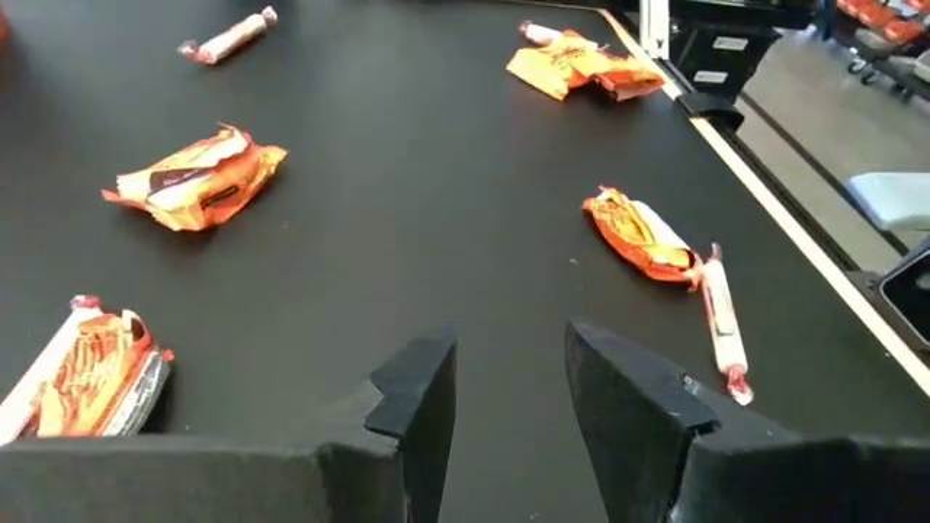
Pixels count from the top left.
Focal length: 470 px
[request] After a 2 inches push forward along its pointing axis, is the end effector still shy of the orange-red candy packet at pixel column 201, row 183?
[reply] Yes
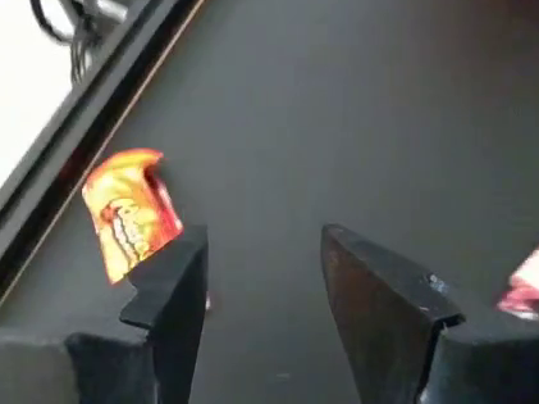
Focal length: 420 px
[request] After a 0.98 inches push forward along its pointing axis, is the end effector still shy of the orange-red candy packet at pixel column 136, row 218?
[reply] Yes
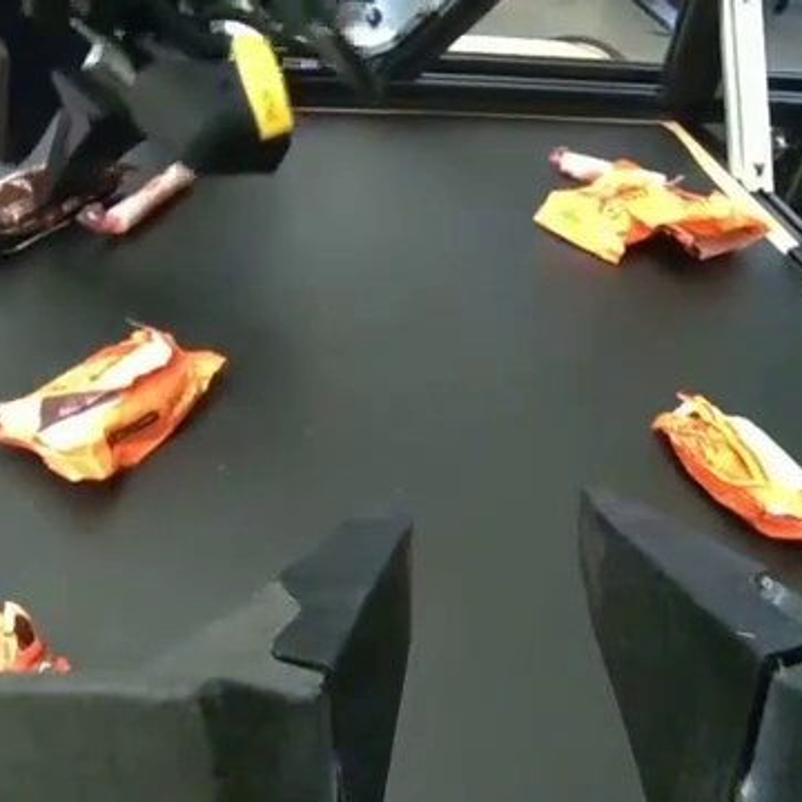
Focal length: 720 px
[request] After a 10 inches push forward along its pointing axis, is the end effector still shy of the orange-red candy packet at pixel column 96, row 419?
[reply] No
